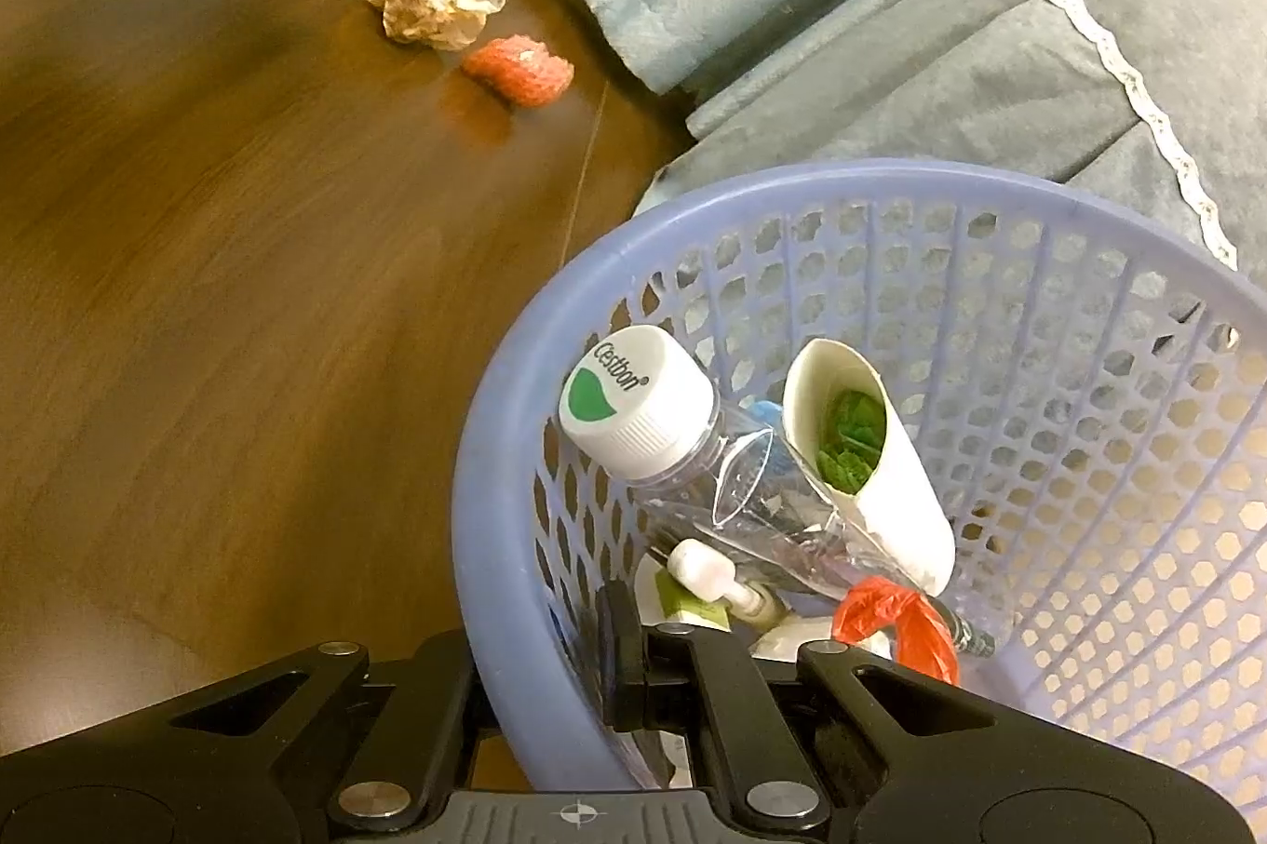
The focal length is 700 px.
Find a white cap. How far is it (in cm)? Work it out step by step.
Pixel: (638, 403)
Edge pixels: (587, 353), (687, 453)
Size in the image = sqrt((687 - 587)^2 + (453 - 353)^2) = 141 px
True size ≈ 2.7 cm
Distance = focal length * true size / size in the image = 700 * 2.7 / 141 = 13.4 cm
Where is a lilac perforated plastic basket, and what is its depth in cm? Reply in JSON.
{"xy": [1114, 411], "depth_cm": 17.0}
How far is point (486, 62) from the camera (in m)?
0.401
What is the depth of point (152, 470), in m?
0.158
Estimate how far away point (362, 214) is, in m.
0.265
